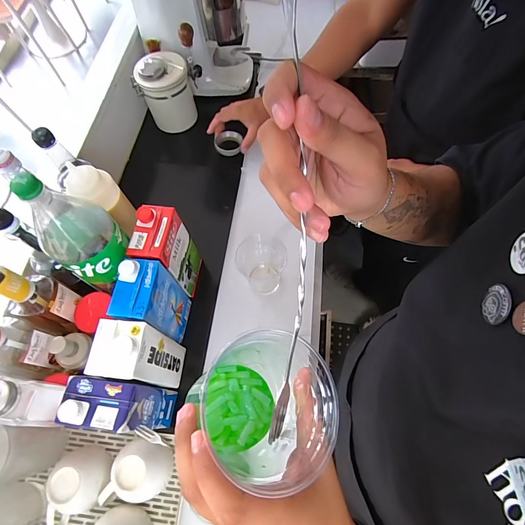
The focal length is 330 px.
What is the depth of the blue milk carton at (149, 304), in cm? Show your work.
Edges: (116, 281), (190, 310)
Actual size ≈ 13.8 cm
Apparent size = √((190 − 116)² + (310 − 281)²) = 79 px
Distance = focal length × actual size / apparent size = 330 × 13.8 / 79 = 57.6 cm
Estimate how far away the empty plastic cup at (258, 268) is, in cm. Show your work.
Edges: (261, 234), (261, 295)
Actual size ≈ 12.7 cm
Apparent size = 295 − 234 = 61 px
Distance = focal length × actual size / apparent size = 330 × 12.7 / 61 = 68.7 cm
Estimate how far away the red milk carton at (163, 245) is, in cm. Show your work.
Edges: (140, 206), (193, 297)
Actual size ≈ 19.6 cm
Apparent size = √((193 − 140)² + (297 − 206)²) = 105 px
Distance = focal length × actual size / apparent size = 330 × 19.6 / 105 = 61.6 cm
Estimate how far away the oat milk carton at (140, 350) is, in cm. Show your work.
Edges: (91, 345), (184, 360)
Actual size ≈ 15.3 cm
Apparent size = √((184 − 91)² + (360 − 345)²) = 94 px
Distance = focal length × actual size / apparent size = 330 × 15.3 / 94 = 53.7 cm
